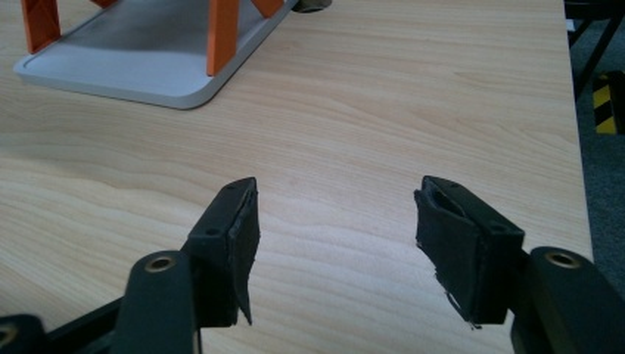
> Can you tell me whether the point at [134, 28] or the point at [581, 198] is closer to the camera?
point at [581, 198]
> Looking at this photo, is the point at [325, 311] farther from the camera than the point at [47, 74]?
No.
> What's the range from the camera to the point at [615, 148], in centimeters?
99.6
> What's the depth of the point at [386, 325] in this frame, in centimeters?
14.7
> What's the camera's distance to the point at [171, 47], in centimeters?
31.6
